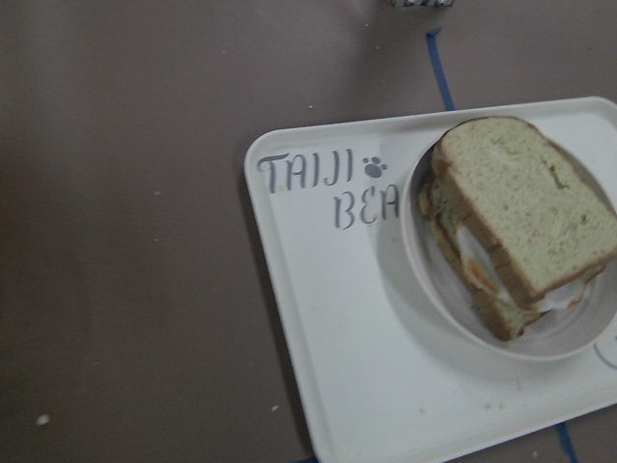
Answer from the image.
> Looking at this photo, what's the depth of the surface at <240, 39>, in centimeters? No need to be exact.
~38 cm
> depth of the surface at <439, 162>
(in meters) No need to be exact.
~0.33 m
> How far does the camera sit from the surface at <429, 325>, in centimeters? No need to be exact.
~34 cm
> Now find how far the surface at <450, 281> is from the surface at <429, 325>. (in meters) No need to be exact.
~0.04 m
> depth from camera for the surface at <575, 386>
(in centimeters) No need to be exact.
~35 cm
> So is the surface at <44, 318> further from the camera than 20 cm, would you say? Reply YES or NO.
YES
